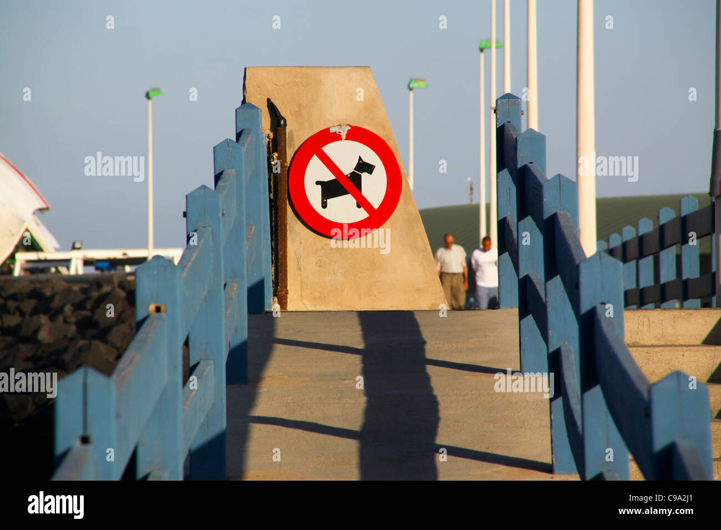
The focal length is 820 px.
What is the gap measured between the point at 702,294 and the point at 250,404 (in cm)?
475

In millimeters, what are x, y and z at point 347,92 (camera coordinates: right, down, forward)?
(-125, -1660, 7922)

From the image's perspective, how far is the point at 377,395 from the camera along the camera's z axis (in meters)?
4.21

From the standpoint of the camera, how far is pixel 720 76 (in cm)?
738

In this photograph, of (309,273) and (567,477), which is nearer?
(567,477)

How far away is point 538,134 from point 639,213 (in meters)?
41.6

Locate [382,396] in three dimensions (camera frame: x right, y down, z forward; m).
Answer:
(0.11, 0.67, 4.18)

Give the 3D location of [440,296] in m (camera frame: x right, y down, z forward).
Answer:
(0.76, 0.31, 7.90)

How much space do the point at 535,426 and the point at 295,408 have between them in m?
1.15

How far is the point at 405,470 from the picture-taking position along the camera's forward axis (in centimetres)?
321

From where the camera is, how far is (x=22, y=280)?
2148cm

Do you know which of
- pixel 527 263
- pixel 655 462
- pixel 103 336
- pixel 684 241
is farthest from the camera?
pixel 103 336

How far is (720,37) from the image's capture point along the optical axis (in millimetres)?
7480

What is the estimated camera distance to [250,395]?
14.1 ft

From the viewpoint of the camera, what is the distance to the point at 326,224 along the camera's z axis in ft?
25.2

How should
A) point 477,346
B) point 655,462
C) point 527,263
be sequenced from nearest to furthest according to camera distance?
point 655,462 → point 527,263 → point 477,346

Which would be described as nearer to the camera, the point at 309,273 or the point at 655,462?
the point at 655,462

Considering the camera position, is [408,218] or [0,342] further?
[0,342]

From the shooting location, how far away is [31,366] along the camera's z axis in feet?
59.9

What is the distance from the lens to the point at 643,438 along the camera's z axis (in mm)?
2010

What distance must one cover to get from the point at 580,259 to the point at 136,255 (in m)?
36.1

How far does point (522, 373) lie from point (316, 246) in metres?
3.50

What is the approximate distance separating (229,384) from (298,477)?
1.44 metres
